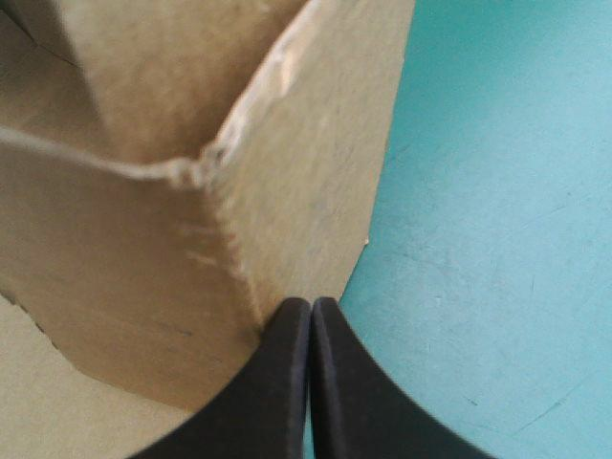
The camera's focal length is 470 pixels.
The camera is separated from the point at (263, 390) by 7.7 centimetres.
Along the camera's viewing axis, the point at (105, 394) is 23.8 centimetres out.
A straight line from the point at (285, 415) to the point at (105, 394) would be 20.4 centimetres long.
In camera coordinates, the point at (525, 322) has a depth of 23.3 centimetres.
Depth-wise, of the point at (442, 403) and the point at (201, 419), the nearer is the point at (201, 419).
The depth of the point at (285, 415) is 7.0 centimetres.
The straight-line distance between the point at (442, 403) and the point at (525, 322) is 5.7 centimetres.
